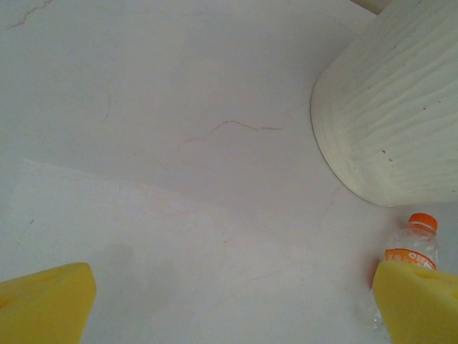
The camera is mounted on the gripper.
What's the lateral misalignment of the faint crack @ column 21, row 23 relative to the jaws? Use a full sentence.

To line the gripper up with the faint crack @ column 21, row 23, it needs to move 19.6 centimeters left.

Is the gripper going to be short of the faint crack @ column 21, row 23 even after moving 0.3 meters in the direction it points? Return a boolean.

False

